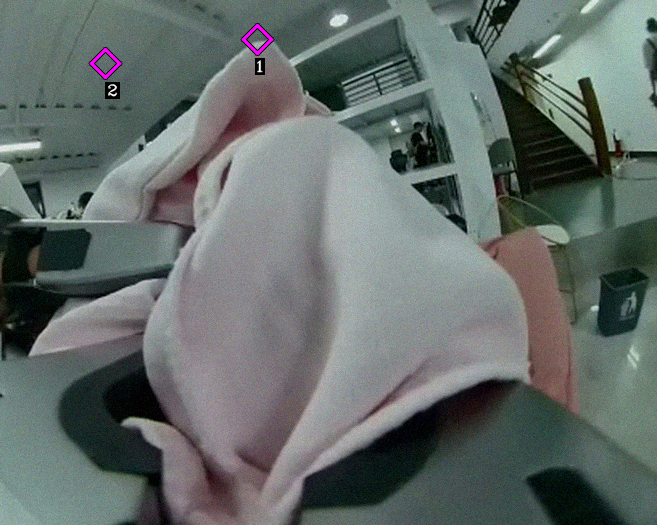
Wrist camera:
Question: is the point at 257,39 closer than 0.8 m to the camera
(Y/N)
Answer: N.

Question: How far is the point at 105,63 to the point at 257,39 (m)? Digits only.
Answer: 1.54

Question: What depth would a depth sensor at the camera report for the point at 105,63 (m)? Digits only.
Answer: 1.14

